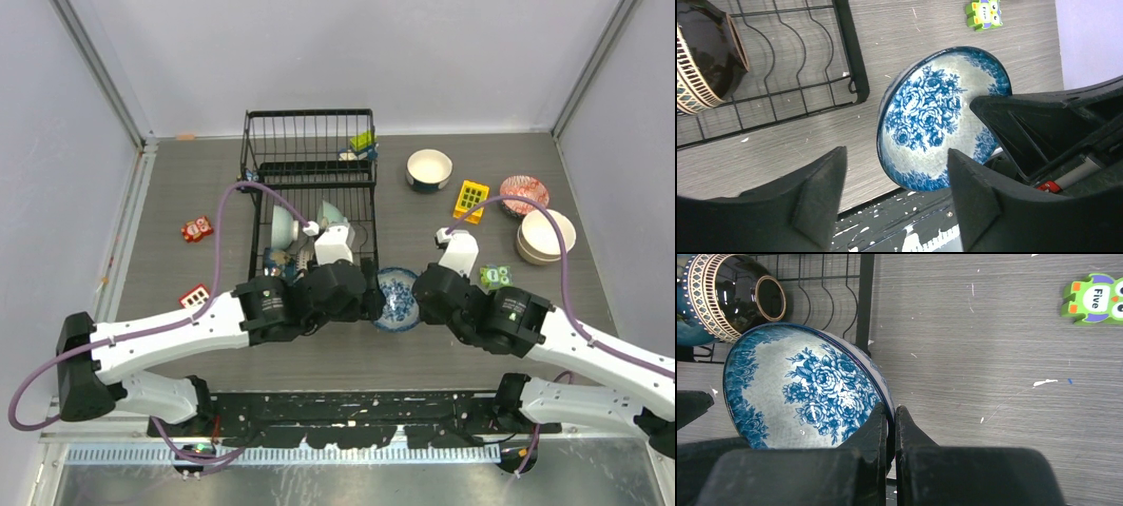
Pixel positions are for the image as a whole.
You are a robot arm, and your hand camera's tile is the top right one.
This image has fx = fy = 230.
Distance between end-effector fingertips and the black dish rack @ 848,51 in cm?
=> ~19.2 cm
What lateral offset do the fingertips have to make up to be aligned with the brown patterned bowl @ 703,58 in cm?
=> Left 14.7 cm
teleop check: sideways distance from claw to the blue-and-white flowered bowl @ 940,116 in cm?
=> Right 4.1 cm
How far forward is the brown patterned bowl @ 703,58, measured from the fingertips along where the gripper points in cm?
=> ~6.8 cm
